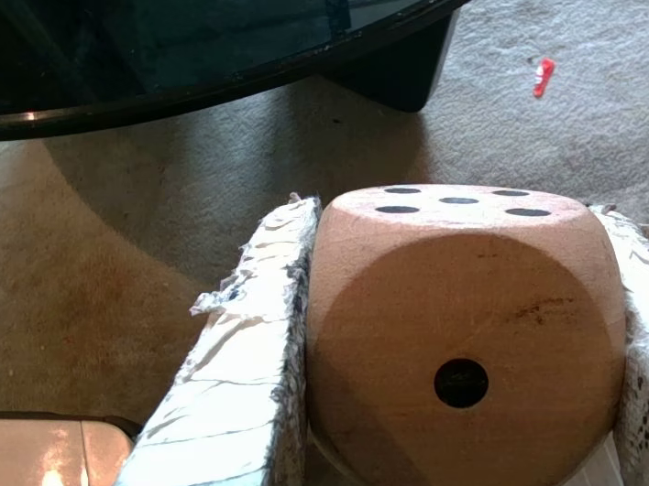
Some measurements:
**Is the spot at pixel 161,277 at less than 50cm from the camera?**
No

**distance from camera to the spot at pixel 150,190 (cm)?**
84.5

**What depth does the camera see the spot at pixel 50,250 at (cm)?**
82.8

**Please tell me the depth of the spot at pixel 486,175 as seen from the camera. Report lengths in cm.**
78.5

**Calculate the distance from the spot at pixel 50,250 to the spot at pixel 386,119. Report lengths in cm.**
48.4

